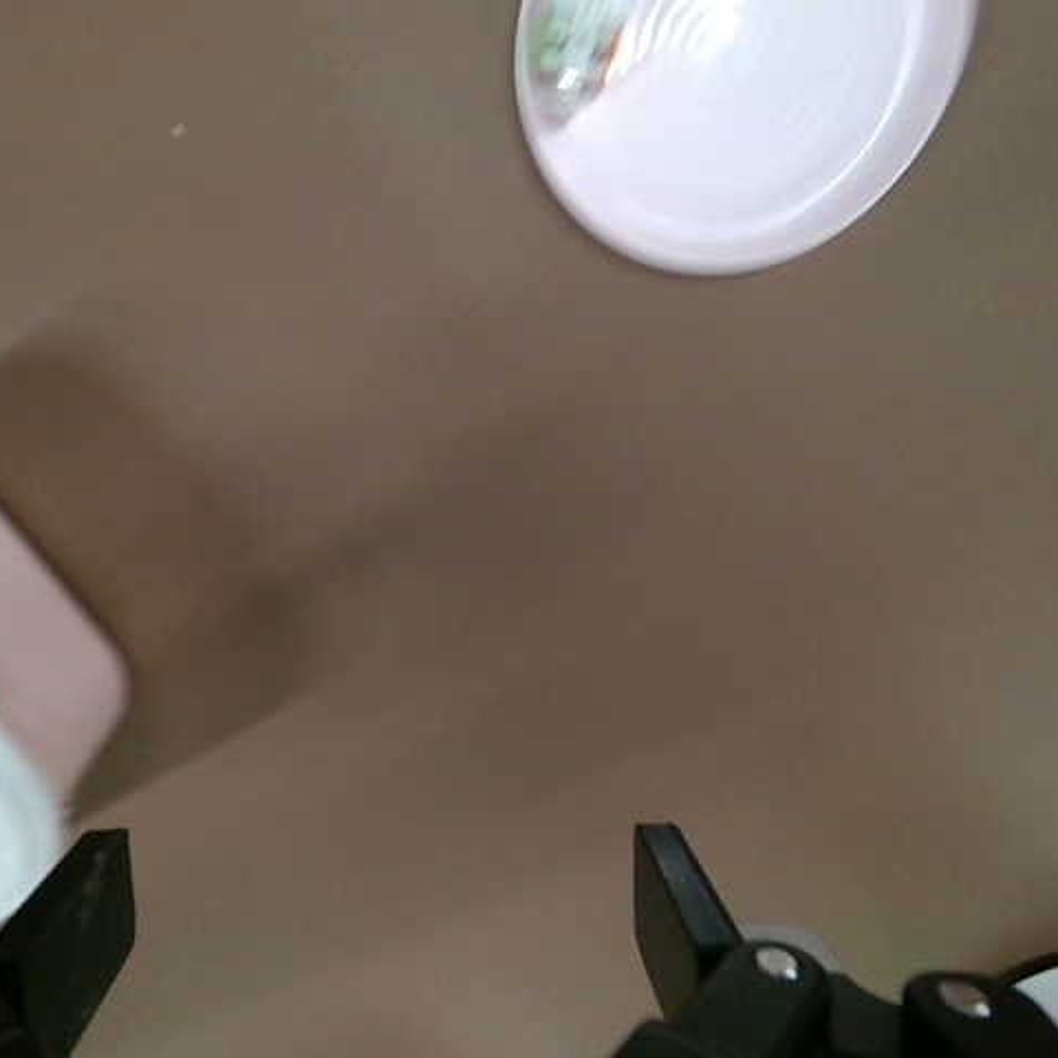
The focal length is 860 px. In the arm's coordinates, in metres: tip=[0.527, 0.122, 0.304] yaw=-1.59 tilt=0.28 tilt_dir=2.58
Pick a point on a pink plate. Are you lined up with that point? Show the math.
Pink plate: at (743, 122)
Going straight down, the gripper lands at: (496, 445)
Offset right in the picture: about 0.110 m
Offset up in the picture: about 0.153 m
Picture right, in the arm's axes = (cos(yaw), sin(yaw)) = (cos(-1.59), sin(-1.59)) = (-0.019, -1.000)
Picture up, in the arm's axes = (-sin(yaw), cos(yaw)) = (1.000, -0.019)
Move = offset right * picture right + offset up * picture up = 0.110 * (-0.019, -1.000) + 0.153 * (1.000, -0.019) = (0.151, -0.113) m
Target = tip + move = (0.527, 0.122) + (0.151, -0.113) = (0.678, 0.009) m
Distance to move = sqrt(0.151^2 + (-0.113)^2) = 0.189 m
Lined up (within 0.02 m)? 0.189 >= 0.02, so no
